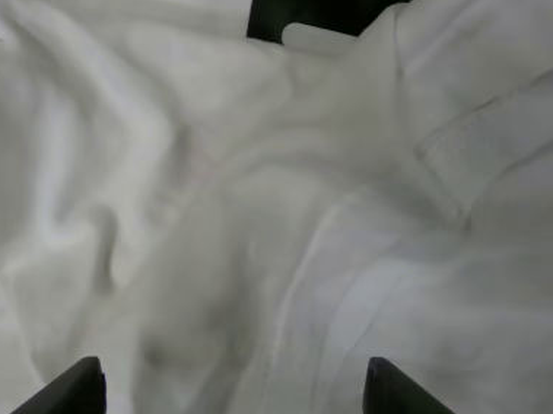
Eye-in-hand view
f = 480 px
tool tip to the cloth at (229, 212): 5.0 cm
